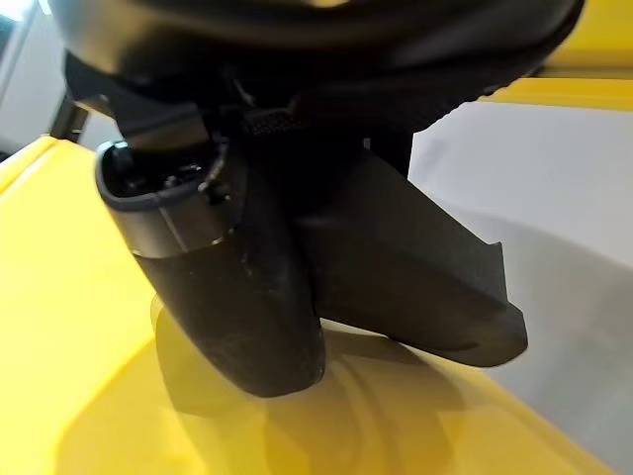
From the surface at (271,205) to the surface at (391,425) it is 3.3 in.
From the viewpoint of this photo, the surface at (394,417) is 4.0 in away.
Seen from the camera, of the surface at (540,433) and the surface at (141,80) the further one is the surface at (540,433).
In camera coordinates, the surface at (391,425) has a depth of 4.0 in.
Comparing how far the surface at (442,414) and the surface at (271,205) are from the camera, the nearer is the surface at (271,205).
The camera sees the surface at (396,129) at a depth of 2.7 in.
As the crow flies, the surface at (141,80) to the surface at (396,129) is 2.1 in.
